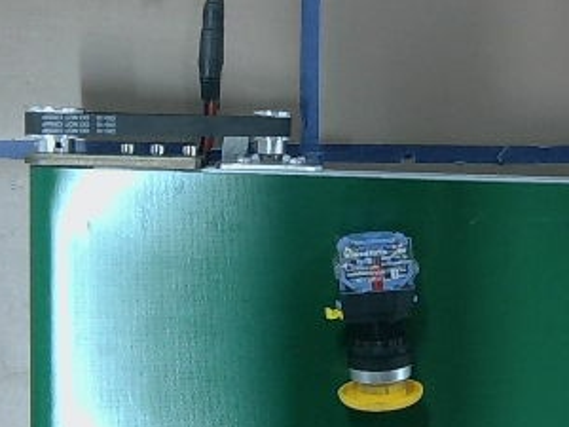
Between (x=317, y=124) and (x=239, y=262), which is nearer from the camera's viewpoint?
(x=239, y=262)

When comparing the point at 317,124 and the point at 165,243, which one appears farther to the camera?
the point at 317,124

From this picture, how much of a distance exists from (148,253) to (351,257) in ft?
0.31

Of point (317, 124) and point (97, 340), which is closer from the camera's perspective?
point (97, 340)

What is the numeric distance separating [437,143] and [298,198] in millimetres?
107

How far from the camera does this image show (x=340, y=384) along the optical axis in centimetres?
41.6

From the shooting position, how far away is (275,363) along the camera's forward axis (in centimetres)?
41.5

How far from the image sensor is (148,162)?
1.322 ft

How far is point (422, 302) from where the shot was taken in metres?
0.41

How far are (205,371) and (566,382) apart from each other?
6.76 inches

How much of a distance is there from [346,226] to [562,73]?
0.522ft

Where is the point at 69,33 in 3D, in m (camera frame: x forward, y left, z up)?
(0.466, 0.113, 0.095)

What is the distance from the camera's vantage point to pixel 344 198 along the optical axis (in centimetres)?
40.7

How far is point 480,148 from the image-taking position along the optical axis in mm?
474

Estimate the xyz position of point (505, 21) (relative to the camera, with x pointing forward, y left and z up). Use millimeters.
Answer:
(465, -118, 103)

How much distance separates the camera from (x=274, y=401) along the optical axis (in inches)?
16.42

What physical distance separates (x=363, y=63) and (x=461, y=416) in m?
0.19

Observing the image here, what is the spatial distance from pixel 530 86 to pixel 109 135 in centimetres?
22.5

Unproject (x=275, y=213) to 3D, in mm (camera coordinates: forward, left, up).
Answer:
(407, 4, 0)

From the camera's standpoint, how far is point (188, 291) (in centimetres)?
41.1

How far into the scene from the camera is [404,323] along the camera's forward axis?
410 millimetres
